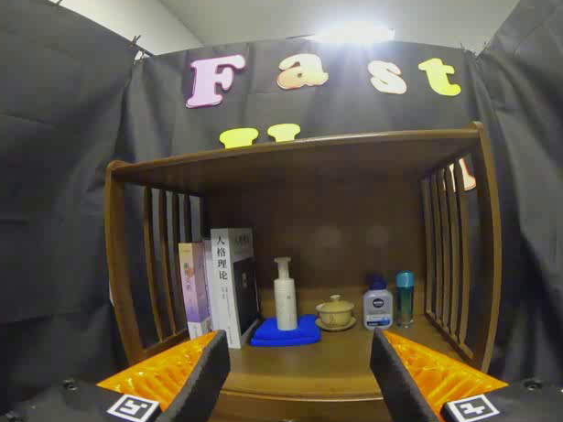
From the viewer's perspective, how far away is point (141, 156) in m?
1.150

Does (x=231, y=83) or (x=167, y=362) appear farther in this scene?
(x=231, y=83)

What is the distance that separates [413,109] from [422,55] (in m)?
0.499

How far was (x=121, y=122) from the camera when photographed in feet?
3.910

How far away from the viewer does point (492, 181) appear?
31.1 centimetres

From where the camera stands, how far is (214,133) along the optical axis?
4.079 feet

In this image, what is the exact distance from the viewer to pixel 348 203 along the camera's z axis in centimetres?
69.3

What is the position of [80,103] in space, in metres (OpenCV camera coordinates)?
(-0.861, -0.515, 0.975)

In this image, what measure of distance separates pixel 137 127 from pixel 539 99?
1762mm

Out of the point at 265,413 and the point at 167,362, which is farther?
the point at 265,413

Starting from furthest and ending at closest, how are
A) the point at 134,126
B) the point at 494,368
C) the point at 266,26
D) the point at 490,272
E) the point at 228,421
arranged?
the point at 266,26
the point at 134,126
the point at 494,368
the point at 228,421
the point at 490,272

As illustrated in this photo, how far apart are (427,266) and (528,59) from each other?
1258 millimetres

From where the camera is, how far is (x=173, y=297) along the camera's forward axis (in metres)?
0.560

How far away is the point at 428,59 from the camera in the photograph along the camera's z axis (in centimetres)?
133.4

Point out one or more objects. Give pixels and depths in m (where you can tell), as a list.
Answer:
- blue cloth (276, 337): 0.535 m
- small lidded cup (334, 313): 0.584 m
- countertop (309, 363): 0.439 m
- clear bottle (377, 308)
- top shelf (300, 154): 0.407 m
- white pump bottle (285, 295): 0.602 m

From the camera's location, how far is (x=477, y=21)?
198.2 centimetres

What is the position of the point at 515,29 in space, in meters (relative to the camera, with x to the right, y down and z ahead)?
(1.144, -1.076, 0.860)

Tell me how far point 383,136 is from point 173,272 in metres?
0.508
